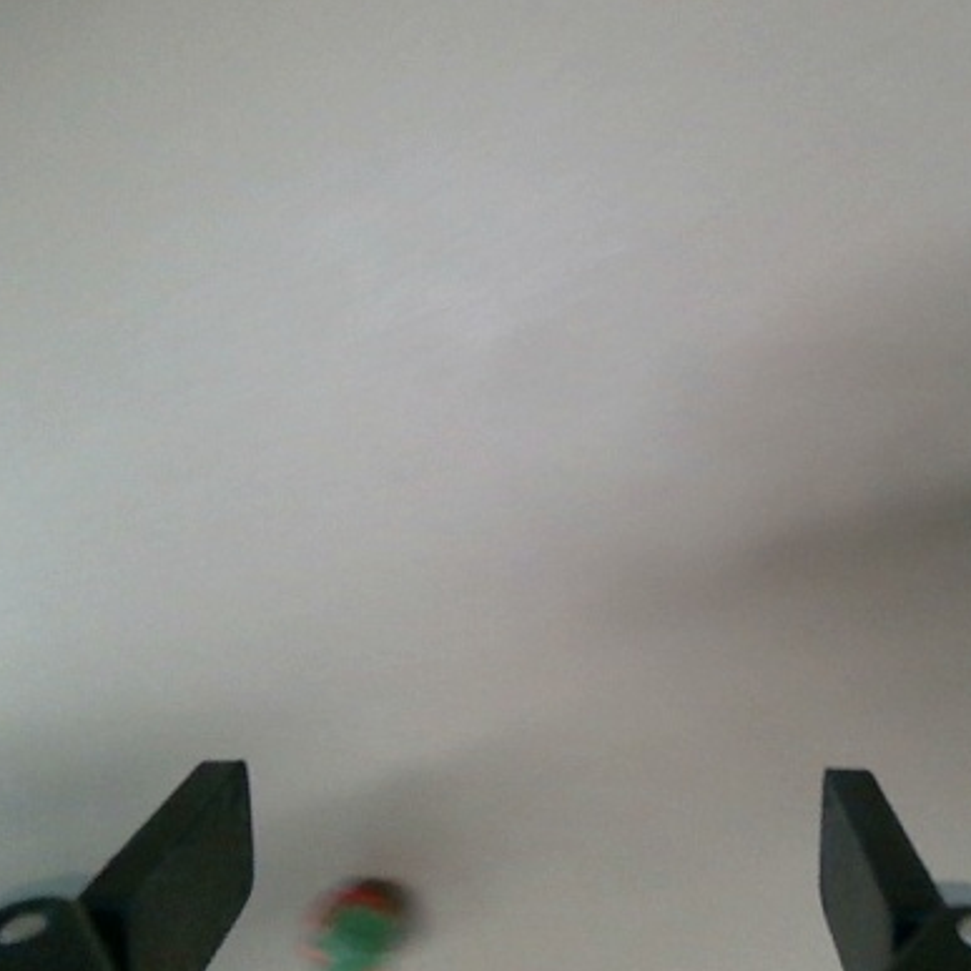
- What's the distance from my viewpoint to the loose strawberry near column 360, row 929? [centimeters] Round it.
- Estimated at 36 cm.
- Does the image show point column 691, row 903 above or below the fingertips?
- In the image, point column 691, row 903 is below the fingertips.
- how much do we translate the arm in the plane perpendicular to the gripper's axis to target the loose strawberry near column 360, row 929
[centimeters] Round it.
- 8 cm to the left and 15 cm down, roughly.
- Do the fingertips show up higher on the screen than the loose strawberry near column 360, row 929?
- Yes.
